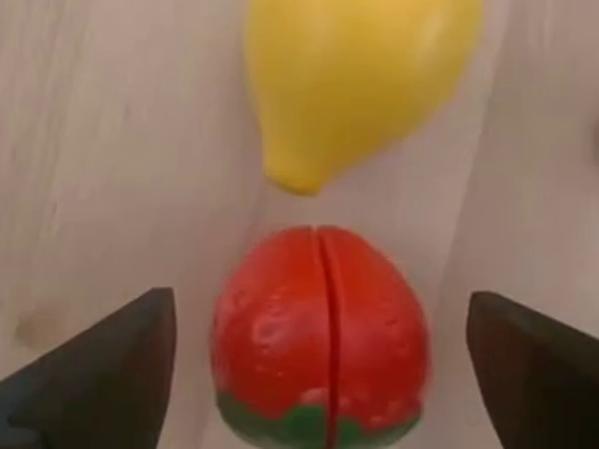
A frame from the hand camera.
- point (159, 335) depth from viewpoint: 97 millimeters
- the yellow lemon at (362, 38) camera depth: 97 millimeters
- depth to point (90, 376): 68 millimeters
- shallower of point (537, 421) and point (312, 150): point (537, 421)
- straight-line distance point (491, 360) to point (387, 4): 62 millimeters
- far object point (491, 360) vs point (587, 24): point (587, 24)
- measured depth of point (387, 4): 96 millimeters
